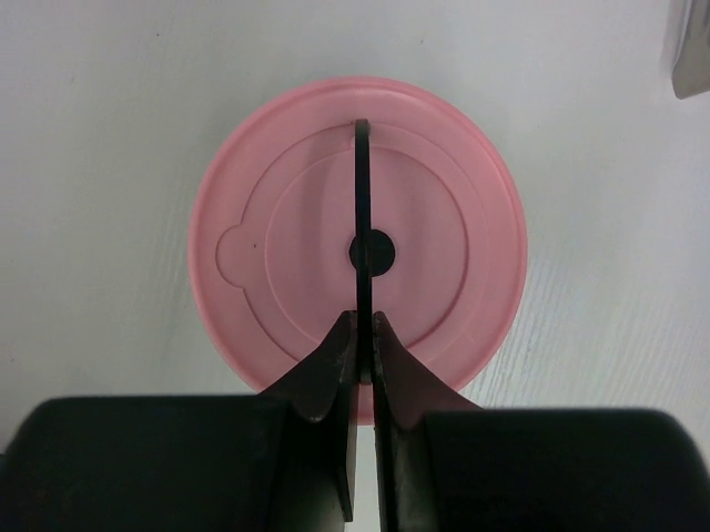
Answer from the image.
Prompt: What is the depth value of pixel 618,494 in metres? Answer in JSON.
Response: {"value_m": 0.029}

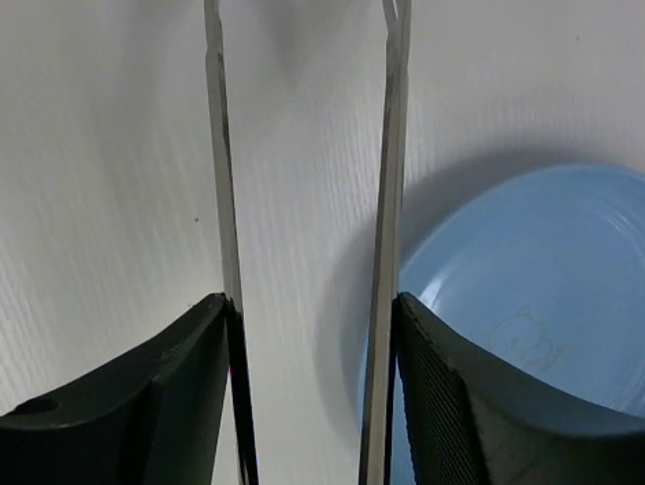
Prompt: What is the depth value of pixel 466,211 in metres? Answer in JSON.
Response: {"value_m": 0.230}

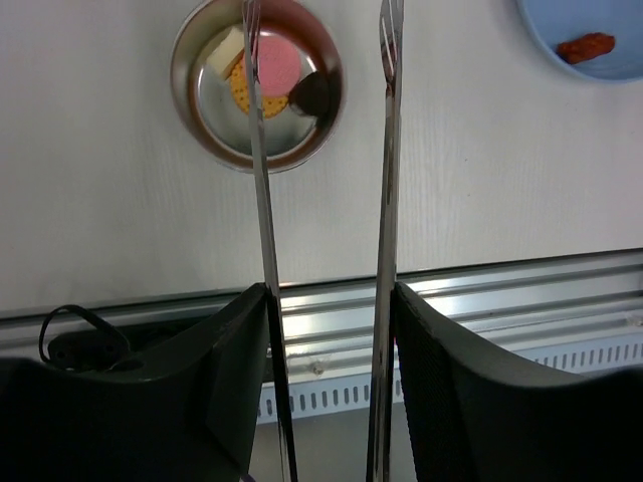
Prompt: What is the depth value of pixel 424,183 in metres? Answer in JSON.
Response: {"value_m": 0.356}

